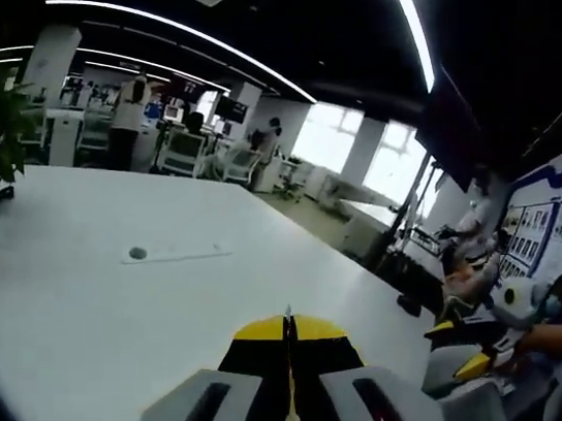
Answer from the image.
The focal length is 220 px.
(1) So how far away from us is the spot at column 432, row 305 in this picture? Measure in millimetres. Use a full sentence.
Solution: Relative to the camera, the spot at column 432, row 305 sits at a depth of 672 millimetres.
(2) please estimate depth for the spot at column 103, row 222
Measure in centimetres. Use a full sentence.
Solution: The spot at column 103, row 222 lies at roughly 42.3 centimetres from the camera.
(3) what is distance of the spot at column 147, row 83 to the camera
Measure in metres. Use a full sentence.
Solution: The depth of the spot at column 147, row 83 is 1.832 metres.
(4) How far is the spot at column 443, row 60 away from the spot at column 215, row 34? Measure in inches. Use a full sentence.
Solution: From the spot at column 443, row 60 to the spot at column 215, row 34 it is 147.3 inches.
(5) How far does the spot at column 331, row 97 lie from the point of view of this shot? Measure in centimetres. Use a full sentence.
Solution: From the viewpoint of this photo, the spot at column 331, row 97 is 509.4 centimetres away.
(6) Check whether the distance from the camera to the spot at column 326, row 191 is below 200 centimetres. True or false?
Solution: false
